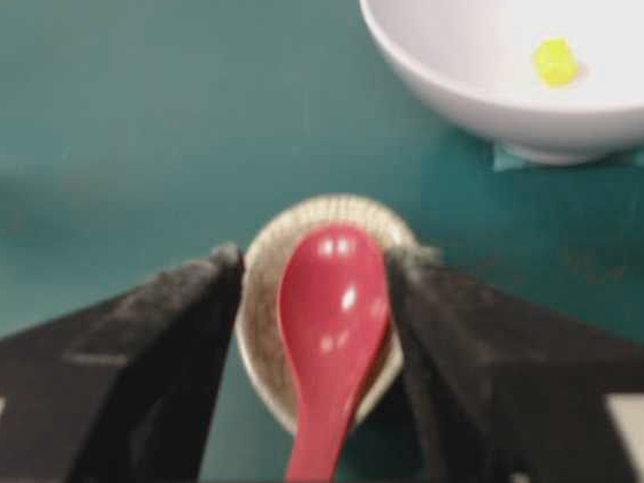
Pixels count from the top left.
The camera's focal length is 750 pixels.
line length the spoon located at (331, 299) to pixel (593, 148) = 100 mm
viewer distance to the bowl located at (478, 79) = 307 mm
sensor-to-pixel (306, 326) distance = 234 mm
depth of pixel (317, 267) = 244 mm
depth diff pixel (610, 154) - pixel (593, 148) = 37 mm
front-most of pixel (405, 427), pixel (498, 217) = pixel (405, 427)
Distance (the speckled dish located at (262, 299), the bowl located at (478, 79)) = 134 mm
the spoon located at (331, 299) camera range = 238 mm
